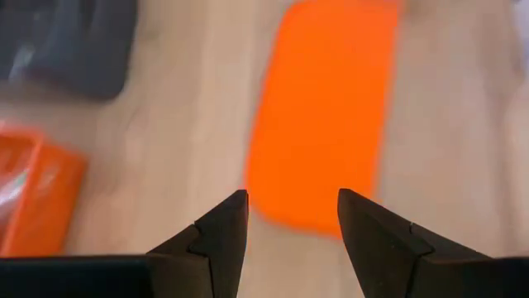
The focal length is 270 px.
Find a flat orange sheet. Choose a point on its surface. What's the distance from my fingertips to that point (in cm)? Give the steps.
Where the fingertips would meet: pixel (291, 198), depth ≈ 11.0 cm
Flat orange sheet: pixel (322, 149), depth ≈ 21.2 cm
Forward = object depth − fingertip depth = 21.2 − 11.0 = 10.2 cm
Right of the fingertips ≈ 3.4 cm
Down from the fingertips ≈ -2.1 cm
Total distance = √(forward² + right² + down²) = √(10.2² + 3.4² + (-2.1)²) = 11.0 cm
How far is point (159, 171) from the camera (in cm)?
22.6
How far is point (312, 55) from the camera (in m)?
0.229
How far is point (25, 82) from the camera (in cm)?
26.2
